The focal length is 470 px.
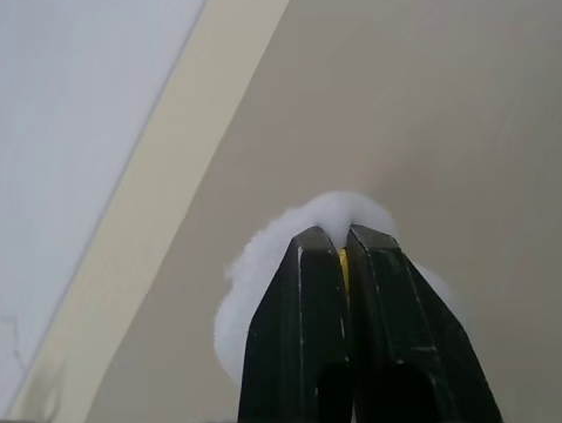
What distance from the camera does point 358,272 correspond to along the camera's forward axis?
0.078 metres

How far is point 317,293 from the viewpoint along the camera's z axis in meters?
0.069

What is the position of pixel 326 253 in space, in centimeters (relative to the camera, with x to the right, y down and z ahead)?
(0.8, 0.7, 7.7)

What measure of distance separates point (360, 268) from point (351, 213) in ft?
0.089

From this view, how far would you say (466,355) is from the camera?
6.4 cm

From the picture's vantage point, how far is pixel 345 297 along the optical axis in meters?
0.070

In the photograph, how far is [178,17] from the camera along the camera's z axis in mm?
442

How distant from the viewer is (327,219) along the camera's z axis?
3.97 inches

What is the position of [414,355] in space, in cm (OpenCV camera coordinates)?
(1.8, 1.9, 6.2)

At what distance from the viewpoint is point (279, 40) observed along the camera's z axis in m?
0.300

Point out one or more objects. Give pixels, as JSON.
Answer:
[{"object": "small white-yellow charm", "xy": [275, 259]}]

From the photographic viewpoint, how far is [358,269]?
79 mm
